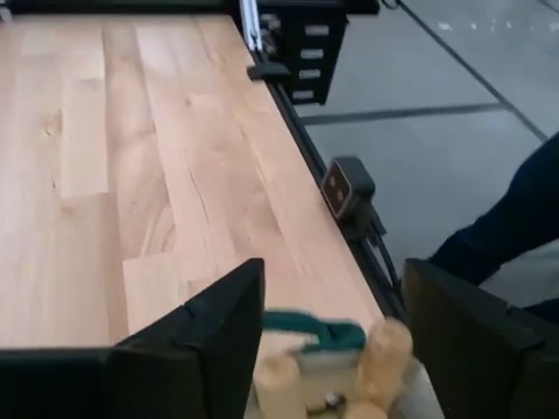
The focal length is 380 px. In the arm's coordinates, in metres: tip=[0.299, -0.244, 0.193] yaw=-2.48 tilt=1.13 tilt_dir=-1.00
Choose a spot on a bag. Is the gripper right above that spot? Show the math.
Bag: pixel (349, 377)
Spot straight below the gripper: (300, 361)
Gap right in the picture: about 0.022 m
Gap up in the picture: about -0.003 m
Picture right, in the arm's axes = (cos(yaw), sin(yaw)) = (cos(-2.48), sin(-2.48)) = (-0.789, -0.614)
Picture up, in the arm's axes = (-sin(yaw), cos(yaw)) = (0.614, -0.789)
Move = gap right * picture right + gap up * picture up = 0.022 * (-0.789, -0.614) + (-0.003) * (0.614, -0.789) = (-0.019, -0.011) m
New position = tip + move = (0.299, -0.244) + (-0.019, -0.011) = (0.280, -0.255) m
Length of the move = sqrt((-0.019)^2 + (-0.011)^2) = 0.022 m
Lined up (within 0.02 m)? 0.022 >= 0.02, so no
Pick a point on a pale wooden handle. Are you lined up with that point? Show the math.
Pale wooden handle: pixel (277, 378)
Spot straight below the gripper: (300, 361)
Gap right in the picture: about -0.009 m
Gap up in the picture: about -0.008 m
Picture right, in the arm's axes = (cos(yaw), sin(yaw)) = (cos(-2.48), sin(-2.48)) = (-0.789, -0.614)
Picture up, in the arm's axes = (-sin(yaw), cos(yaw)) = (0.614, -0.789)
Move = gap right * picture right + gap up * picture up = -0.009 * (-0.789, -0.614) + (-0.008) * (0.614, -0.789) = (0.002, 0.012) m
New position = tip + move = (0.299, -0.244) + (0.002, 0.012) = (0.301, -0.232) m
Length of the move = sqrt(0.002^2 + 0.012^2) = 0.012 m
Lined up (within 0.02 m)? 0.012 < 0.02, so yes
